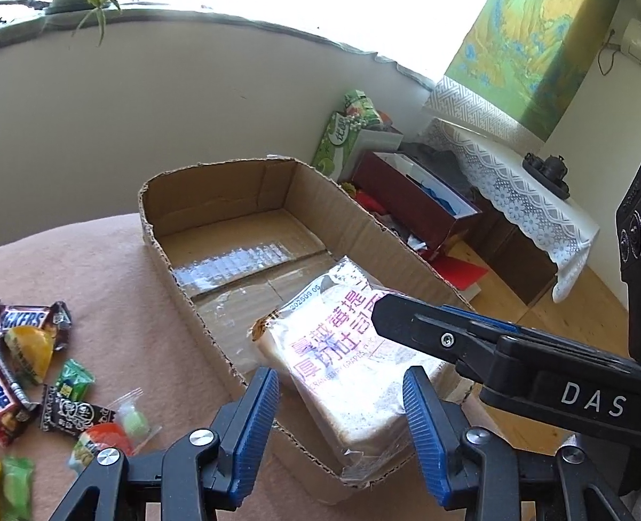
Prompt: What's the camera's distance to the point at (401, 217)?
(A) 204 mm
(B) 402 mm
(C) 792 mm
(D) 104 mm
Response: C

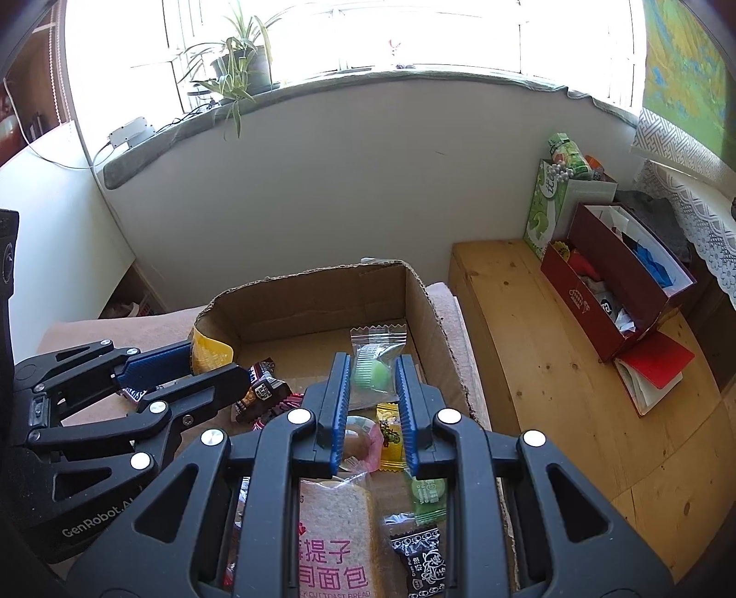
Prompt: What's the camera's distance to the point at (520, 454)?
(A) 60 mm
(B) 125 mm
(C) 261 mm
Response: A

